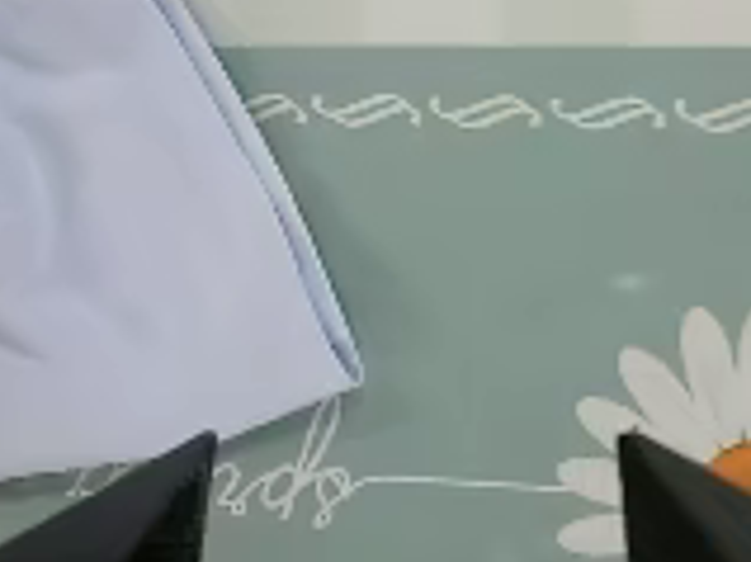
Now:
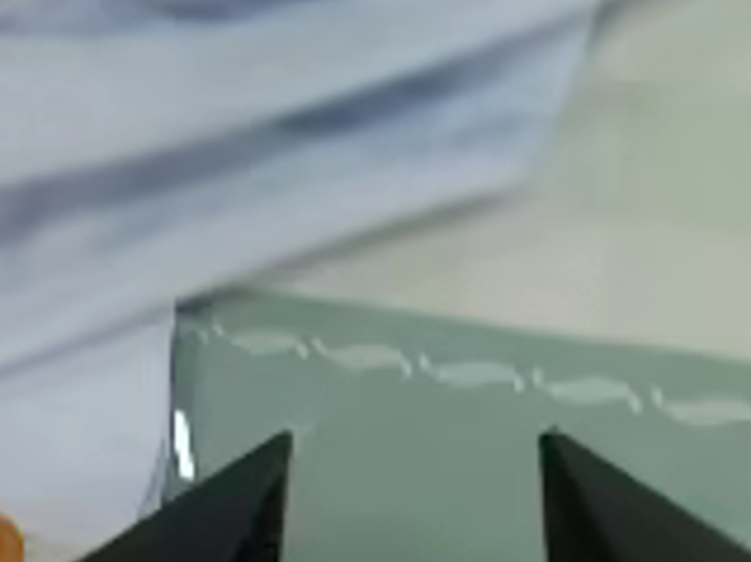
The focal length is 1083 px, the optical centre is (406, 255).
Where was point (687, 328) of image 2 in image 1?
[582, 12]
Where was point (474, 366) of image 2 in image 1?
[373, 90]
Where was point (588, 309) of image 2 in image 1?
[485, 6]
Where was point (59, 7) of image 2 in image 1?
out of view
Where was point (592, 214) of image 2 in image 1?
out of view
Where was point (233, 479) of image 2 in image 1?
on the gripper
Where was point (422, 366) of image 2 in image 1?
[319, 99]
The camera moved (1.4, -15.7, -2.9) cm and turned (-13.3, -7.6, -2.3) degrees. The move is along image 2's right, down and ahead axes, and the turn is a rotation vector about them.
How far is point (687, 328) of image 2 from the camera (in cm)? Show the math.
Same point in image 1: (582, 12)
Lens distortion: small
Without the rotation = (582, 12) rotated by (13.3, 7.6, 2.3) degrees = (773, -274)
Parallax in y = -274 - 328 = -602 px
Pixels from centre = -274 - 255 = -529 px
Depth = (focal length * move down - pixels from centre * move ahead) / parallax = (1083 * (-15.7) - (-529) * (-2.9)) / (-602) = (-17003.1 - 1534.1) / (-602) = -18537.2 / (-602) = 30.8 cm
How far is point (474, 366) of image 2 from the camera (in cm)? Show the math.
Same point in image 1: (373, 90)
Lens distortion: small
Without the rotation = (373, 90) rotated by (13.3, 7.6, 2.3) degrees = (533, -182)
Parallax in y = -182 - 366 = -548 px
Pixels from centre = -182 - 255 = -437 px
Depth = (focal length * move down - pixels from centre * move ahead) / parallax = (1083 * (-15.7) - (-437) * (-2.9)) / (-548) = (-17003.1 - 1267.3) / (-548) = -18270.4 / (-548) = 33.3 cm
